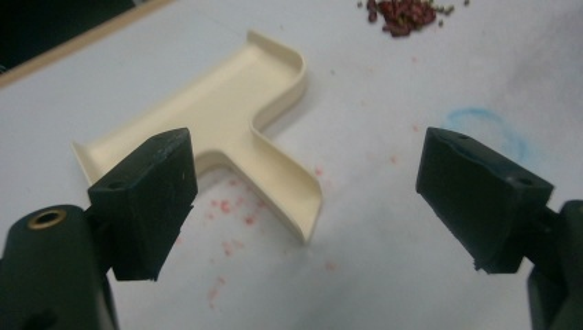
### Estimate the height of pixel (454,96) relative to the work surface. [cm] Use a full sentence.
Pixel (454,96) is 0.0 cm above the work surface.

